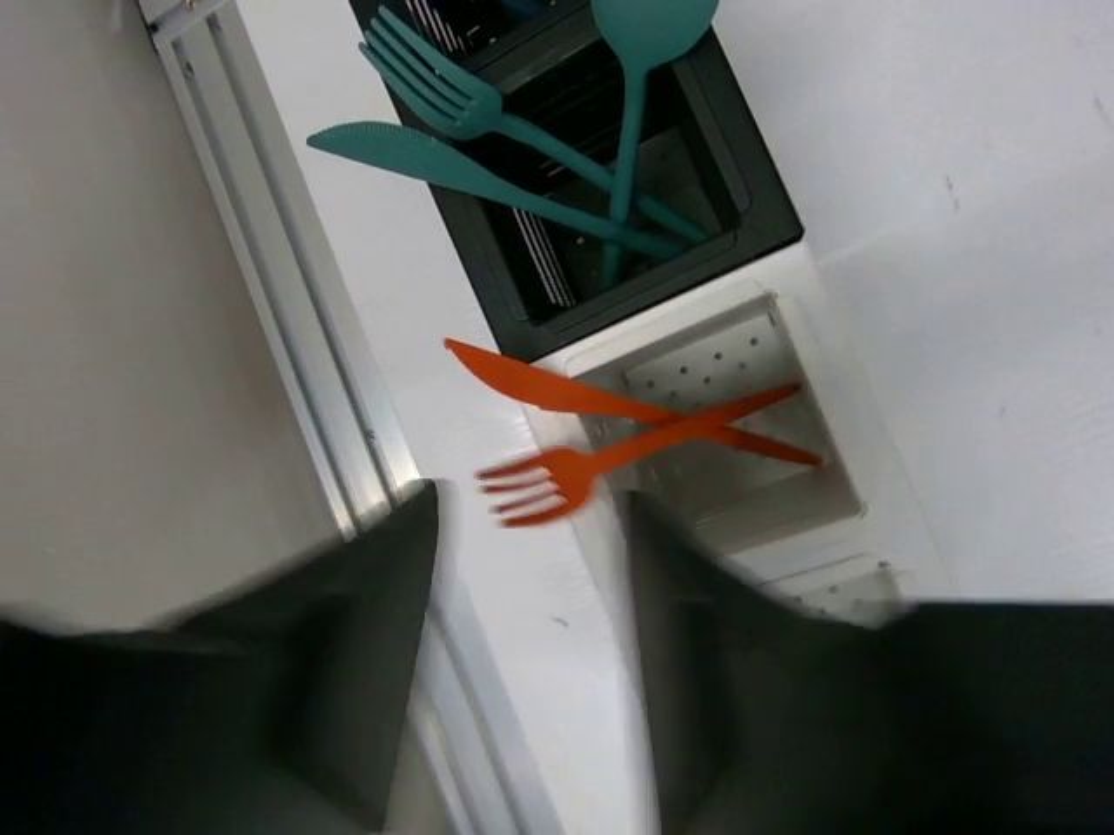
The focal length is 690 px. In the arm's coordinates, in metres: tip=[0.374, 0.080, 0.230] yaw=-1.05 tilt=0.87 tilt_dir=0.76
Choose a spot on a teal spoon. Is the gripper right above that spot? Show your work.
Teal spoon: pixel (648, 33)
Where the gripper would land: (663, 439)
Offset right in the image ≈ 0.014 m (measured in the arm's xy plane; from this camera angle, the point appears left of the landing spot)
Offset up in the image ≈ 0.133 m
Image right, in the arm's axes = (cos(yaw), sin(yaw)) = (cos(-1.05), sin(-1.05)) = (0.498, -0.867)
Image up, in the arm's axes = (-sin(yaw), cos(yaw)) = (0.867, 0.498)
Move = offset right × image right + offset up × image up = 0.014 × (0.498, -0.867) + 0.133 × (0.867, 0.498) = (0.122, 0.054) m
Target = tip + move = (0.374, 0.080) + (0.122, 0.054) = (0.496, 0.134) m
Length of the move = √(0.122² + 0.054²) = 0.133 m
Lined up (within 0.02 m)? 0.133 ≥ 0.02, so no
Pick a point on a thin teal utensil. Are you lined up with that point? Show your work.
Thin teal utensil: pixel (395, 148)
Where the gripper would land: (663, 439)
Offset right in the image ≈ -0.061 m
Offset up in the image ≈ 0.098 m
Image right, in the arm's axes = (cos(yaw), sin(yaw)) = (cos(-1.05), sin(-1.05)) = (0.498, -0.867)
Image up, in the arm's axes = (-sin(yaw), cos(yaw)) = (0.867, 0.498)
Move = offset right × image right + offset up × image up = -0.061 × (0.498, -0.867) + 0.098 × (0.867, 0.498) = (0.055, 0.102) m
Target = tip + move = (0.374, 0.080) + (0.055, 0.102) = (0.429, 0.182) m
Length of the move = √(0.055² + 0.102²) = 0.116 m
Lined up (within 0.02 m)? 0.116 ≥ 0.02, so no
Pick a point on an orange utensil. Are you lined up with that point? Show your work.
Orange utensil: pixel (528, 383)
Where the gripper would land: (663, 439)
Offset right in the image ≈ -0.023 m
Offset up in the image ≈ 0.026 m
Image right, in the arm's axes = (cos(yaw), sin(yaw)) = (cos(-1.05), sin(-1.05)) = (0.498, -0.867)
Image up, in the arm's axes = (-sin(yaw), cos(yaw)) = (0.867, 0.498)
Move = offset right × image right + offset up × image up = -0.023 × (0.498, -0.867) + 0.026 × (0.867, 0.498) = (0.011, 0.033) m
Target = tip + move = (0.374, 0.080) + (0.011, 0.033) = (0.385, 0.113) m
Length of the move = √(0.011² + 0.033²) = 0.035 m
Lined up (within 0.02 m)? 0.035 ≥ 0.02, so no
